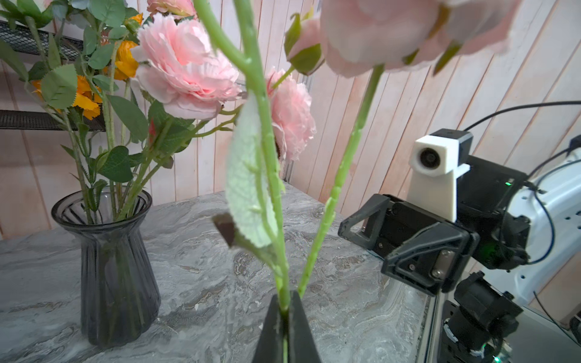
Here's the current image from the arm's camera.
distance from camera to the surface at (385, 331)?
0.417 m
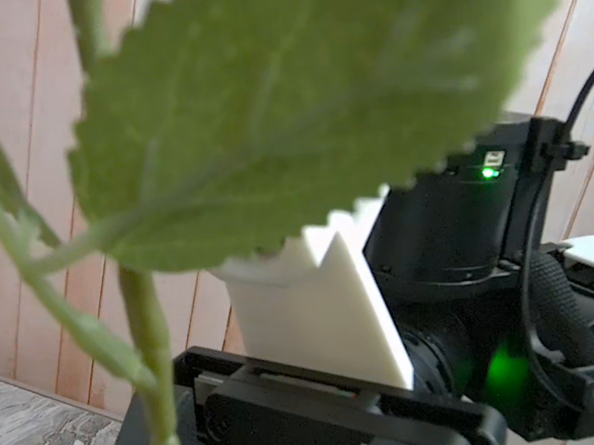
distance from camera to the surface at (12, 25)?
0.655 m
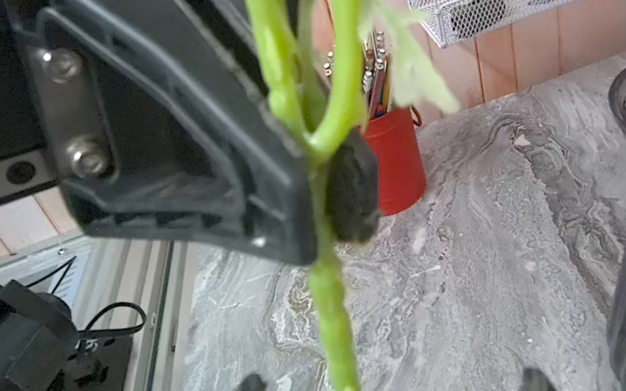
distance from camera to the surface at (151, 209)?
0.115 m
